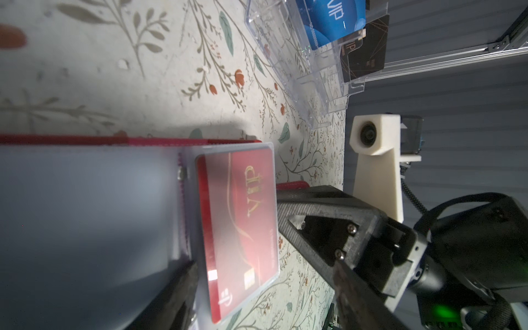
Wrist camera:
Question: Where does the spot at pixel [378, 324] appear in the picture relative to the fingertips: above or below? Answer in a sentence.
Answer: The spot at pixel [378, 324] appears below the fingertips in the picture.

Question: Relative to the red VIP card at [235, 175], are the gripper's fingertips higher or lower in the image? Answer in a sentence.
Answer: In the image, the gripper's fingertips appear lower than the red VIP card at [235, 175].

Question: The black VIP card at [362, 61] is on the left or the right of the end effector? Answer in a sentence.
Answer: To line up with the black VIP card at [362, 61], the gripper must shift right.

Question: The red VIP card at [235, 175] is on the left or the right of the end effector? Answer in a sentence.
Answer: To line up with the red VIP card at [235, 175], the gripper must shift left.

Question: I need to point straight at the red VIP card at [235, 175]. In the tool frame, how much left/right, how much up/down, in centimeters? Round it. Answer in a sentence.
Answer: To center the red VIP card at [235, 175] on the tool axis, the gripper moves 2 centimeters to the left and 4 centimeters up.

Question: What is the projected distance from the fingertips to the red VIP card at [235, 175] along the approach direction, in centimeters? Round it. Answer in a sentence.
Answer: The remaining forward travel before the fingers are even with the red VIP card at [235, 175] is 3 centimeters.

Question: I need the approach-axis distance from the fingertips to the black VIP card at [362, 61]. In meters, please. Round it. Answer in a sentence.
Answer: Ignoring sideways offset, the black VIP card at [362, 61] is ahead of the fingertips along the tool axis by 0.21 meters.

